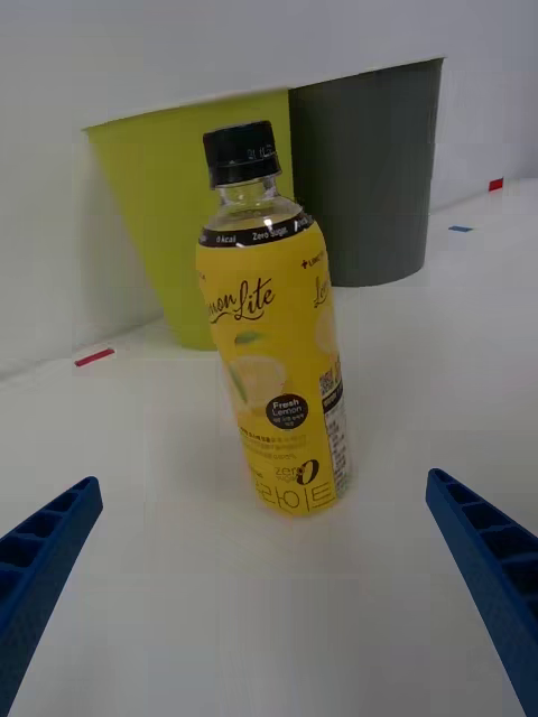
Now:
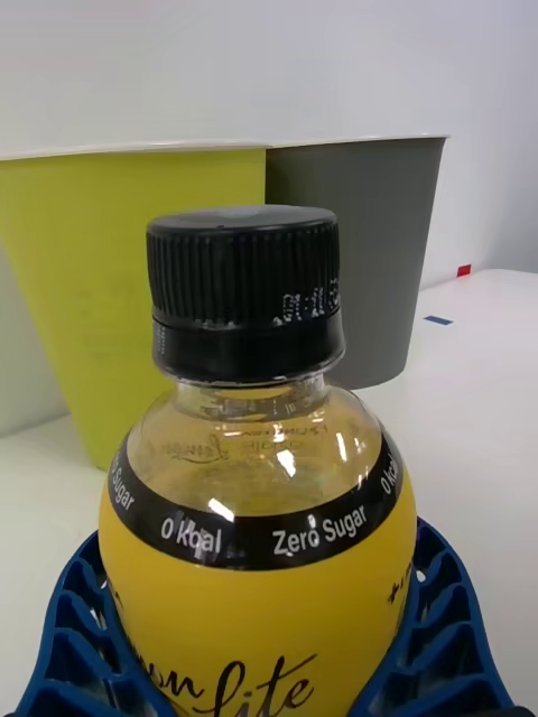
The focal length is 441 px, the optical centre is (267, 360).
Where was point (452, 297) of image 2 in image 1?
[479, 209]
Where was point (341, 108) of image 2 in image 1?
[359, 40]
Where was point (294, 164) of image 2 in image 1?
[312, 99]
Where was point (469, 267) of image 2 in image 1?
[501, 180]
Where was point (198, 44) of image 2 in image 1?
[230, 5]
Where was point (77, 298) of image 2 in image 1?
[162, 216]
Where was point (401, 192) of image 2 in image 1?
[402, 111]
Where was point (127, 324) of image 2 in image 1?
[196, 231]
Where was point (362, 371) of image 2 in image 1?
[383, 270]
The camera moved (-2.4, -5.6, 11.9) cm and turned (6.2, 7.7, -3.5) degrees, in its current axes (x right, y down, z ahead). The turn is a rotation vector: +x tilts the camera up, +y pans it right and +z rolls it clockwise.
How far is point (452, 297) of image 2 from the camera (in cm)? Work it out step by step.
Same point in image 1: (479, 209)
Lens distortion: small
With the camera's turn undone = (479, 209) rotated by (-6.2, -7.7, 3.5) degrees = (412, 277)
Disparity in x = 412 - 452 = -40 px
Pixels from centre = 412 - 267 = 145 px
Depth = (focal length * move right - pixels from centre * move ahead) / disparity = (441 * (-2.4) - 145 * 11.9) / (-40) = (-1058.4 - 1725.5) / (-40) = -2783.9 / (-40) = 69.6 cm
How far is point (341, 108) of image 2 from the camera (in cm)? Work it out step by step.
Same point in image 1: (359, 40)
Lens distortion: small
With the camera's turn undone = (359, 40) rotated by (-6.2, -7.7, 3.5) degrees = (311, 117)
Disparity in x = 311 - 341 = -30 px
Pixels from centre = 311 - 267 = 44 px
Depth = (focal length * move right - pixels from centre * move ahead) / disparity = (441 * (-2.4) - 44 * 11.9) / (-30) = (-1058.4 - 523.6) / (-30) = -1582 / (-30) = 52.7 cm
